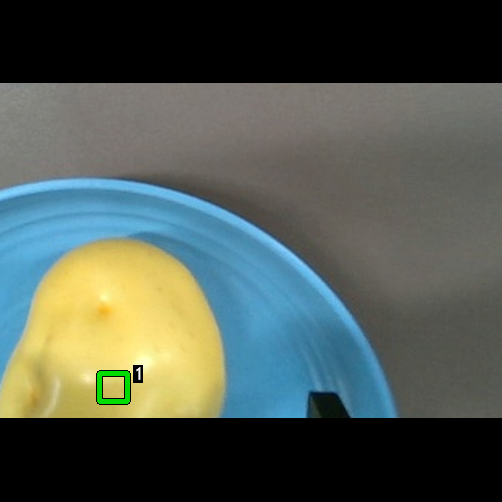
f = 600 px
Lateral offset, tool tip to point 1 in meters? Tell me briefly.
Roughly 0.006 m left.
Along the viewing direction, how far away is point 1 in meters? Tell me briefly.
Depth: 0.164 m.
